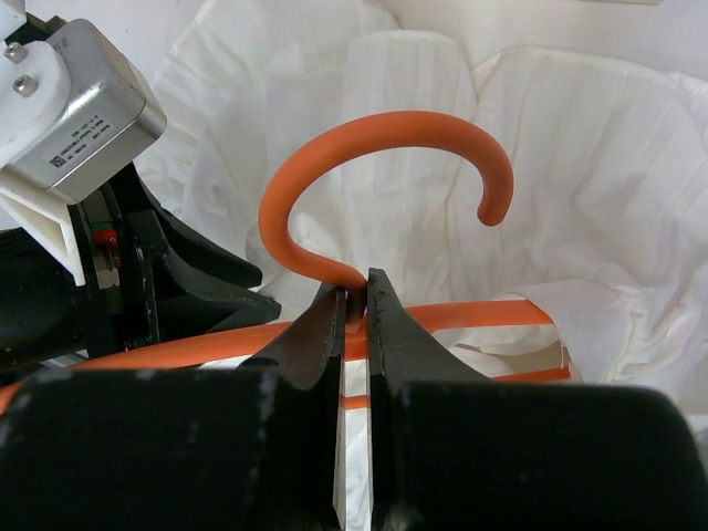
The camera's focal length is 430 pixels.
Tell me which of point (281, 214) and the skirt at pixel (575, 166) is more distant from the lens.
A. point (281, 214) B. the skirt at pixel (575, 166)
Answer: B. the skirt at pixel (575, 166)
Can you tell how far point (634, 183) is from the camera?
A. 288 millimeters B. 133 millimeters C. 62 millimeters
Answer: A. 288 millimeters
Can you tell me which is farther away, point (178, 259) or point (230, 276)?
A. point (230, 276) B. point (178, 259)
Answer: A. point (230, 276)
